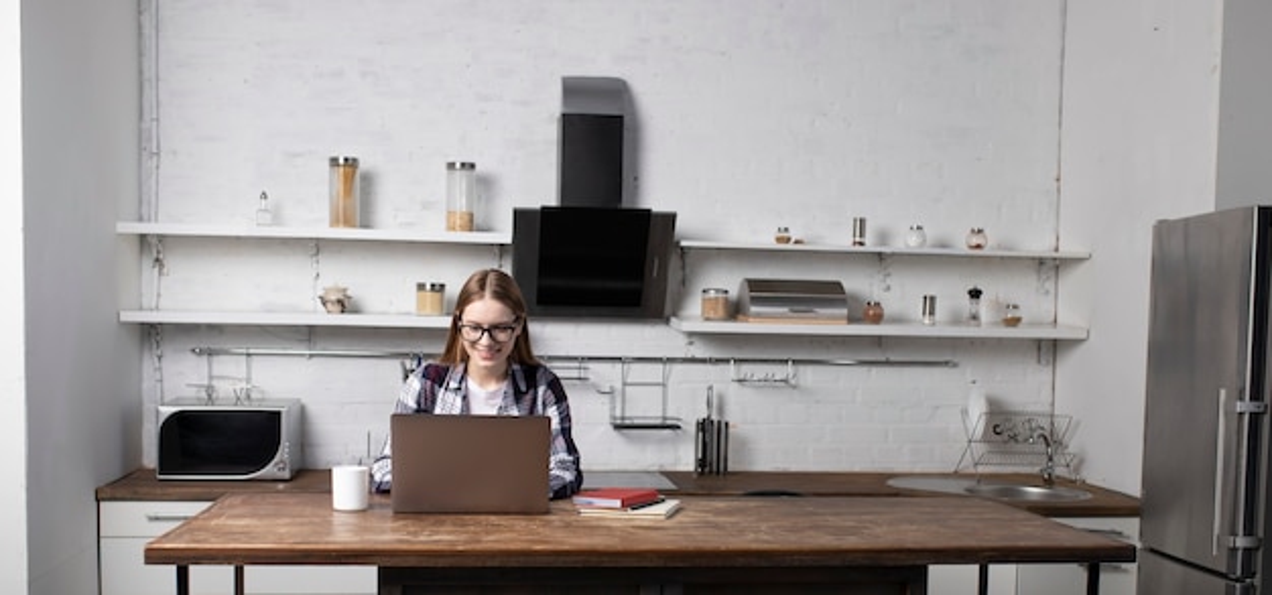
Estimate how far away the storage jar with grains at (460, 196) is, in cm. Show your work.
Opposite edges: (460, 161), (460, 232)
Physical size ≈ 28.1 cm
Size in the image = 232 − 161 = 71 px
Focal length ≈ 1130 px
Distance = focal length × physical size / size in the image = 1130 × 28.1 / 71 = 447.2 cm
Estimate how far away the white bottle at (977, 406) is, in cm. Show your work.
Opposite edges: (976, 379), (976, 440)
Physical size ≈ 26.4 cm
Size in the image = 440 − 379 = 61 px
Distance = focal length × physical size / size in the image = 1130 × 26.4 / 61 = 489.0 cm
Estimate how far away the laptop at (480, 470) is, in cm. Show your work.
Opposite edges: (391, 464), (549, 466)
Physical size ≈ 39.0 cm
Size in the image = √((549 − 391)² + (466 − 464)²) = 158 px
Distance = focal length × physical size / size in the image = 1130 × 39.0 / 158 = 278.9 cm
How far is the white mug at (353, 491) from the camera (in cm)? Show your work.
Opposite edges: (350, 464), (350, 511)
Physical size ≈ 12.0 cm
Size in the image = 511 − 464 = 47 px
Distance = focal length × physical size / size in the image = 1130 × 12.0 / 47 = 288.5 cm
